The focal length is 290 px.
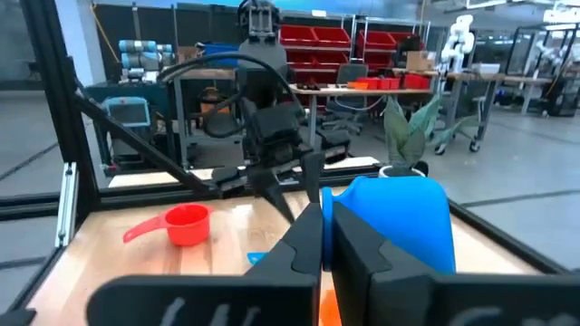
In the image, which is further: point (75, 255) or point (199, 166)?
point (199, 166)

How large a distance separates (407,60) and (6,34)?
18.697 ft

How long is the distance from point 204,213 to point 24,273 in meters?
0.287

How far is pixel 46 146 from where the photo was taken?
3.270m

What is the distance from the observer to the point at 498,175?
9.371 feet

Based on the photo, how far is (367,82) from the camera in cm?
328.3

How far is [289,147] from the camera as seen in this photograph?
1.224 feet

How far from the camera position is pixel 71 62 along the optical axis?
490 millimetres

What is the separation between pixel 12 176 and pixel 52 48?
120.14 inches

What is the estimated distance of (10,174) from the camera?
2639 mm

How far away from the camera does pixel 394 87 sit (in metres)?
3.307

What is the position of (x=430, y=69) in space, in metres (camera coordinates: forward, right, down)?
(3.485, 1.675, -1.140)

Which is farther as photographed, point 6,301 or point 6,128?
point 6,128

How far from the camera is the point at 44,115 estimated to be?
4.472 metres

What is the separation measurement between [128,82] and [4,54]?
12.352 ft

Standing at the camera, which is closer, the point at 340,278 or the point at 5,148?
the point at 340,278

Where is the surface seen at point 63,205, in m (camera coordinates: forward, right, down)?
(0.502, -0.394, 0.071)

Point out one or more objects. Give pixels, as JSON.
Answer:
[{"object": "bowl", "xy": [398, 225]}]
